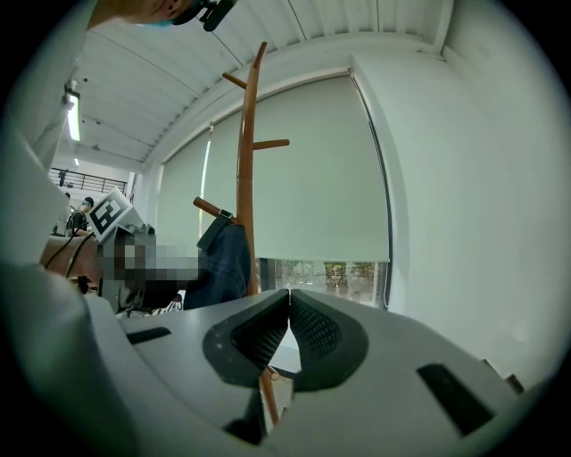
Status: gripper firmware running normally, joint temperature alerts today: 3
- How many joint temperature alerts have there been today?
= There have been 3 joint temperature alerts today.
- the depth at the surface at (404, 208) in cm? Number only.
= 53.7
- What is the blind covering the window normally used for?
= Blocking out sunlight and giving privacy.
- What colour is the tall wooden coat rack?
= The coat rack is brown.
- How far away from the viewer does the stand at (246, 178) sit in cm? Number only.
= 24.8
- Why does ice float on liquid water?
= Ice floats because it is less dense than liquid water.
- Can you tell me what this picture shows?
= A gripper's dark jaws point towards a wooden coat rack with dark clothing hanging on it, in front of a large window with its blind mostly lowered in a white room.
